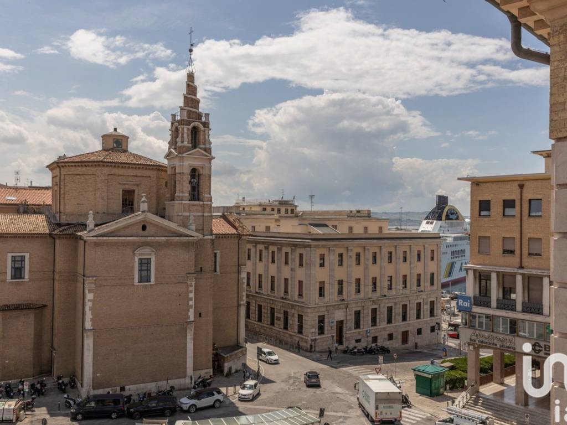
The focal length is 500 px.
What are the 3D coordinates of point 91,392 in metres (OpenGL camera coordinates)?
(-14.20, -13.26, -36.75)

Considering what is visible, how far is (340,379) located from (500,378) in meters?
13.5

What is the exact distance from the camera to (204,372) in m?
42.3

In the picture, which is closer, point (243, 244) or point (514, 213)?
point (514, 213)

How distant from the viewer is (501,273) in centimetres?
3644

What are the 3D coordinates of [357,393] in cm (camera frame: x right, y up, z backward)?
(612, -1501, -4122)

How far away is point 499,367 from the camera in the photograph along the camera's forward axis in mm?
40094

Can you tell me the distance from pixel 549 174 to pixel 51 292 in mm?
39414

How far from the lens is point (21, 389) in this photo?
121 ft

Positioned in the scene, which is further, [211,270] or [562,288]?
[211,270]

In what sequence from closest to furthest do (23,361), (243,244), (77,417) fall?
1. (77,417)
2. (23,361)
3. (243,244)

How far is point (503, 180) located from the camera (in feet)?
121

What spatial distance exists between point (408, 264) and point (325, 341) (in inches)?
643

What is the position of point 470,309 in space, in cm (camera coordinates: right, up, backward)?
(1416, -734, -3762)

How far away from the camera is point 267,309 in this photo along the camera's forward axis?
204 ft

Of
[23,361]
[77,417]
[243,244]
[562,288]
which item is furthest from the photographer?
[243,244]

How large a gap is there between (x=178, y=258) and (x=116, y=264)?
483cm

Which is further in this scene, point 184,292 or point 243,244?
point 243,244

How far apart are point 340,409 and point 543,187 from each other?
854 inches

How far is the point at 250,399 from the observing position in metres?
38.3

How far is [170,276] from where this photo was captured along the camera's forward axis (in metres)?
40.0

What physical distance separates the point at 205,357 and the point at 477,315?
882 inches

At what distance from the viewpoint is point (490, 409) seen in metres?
35.5
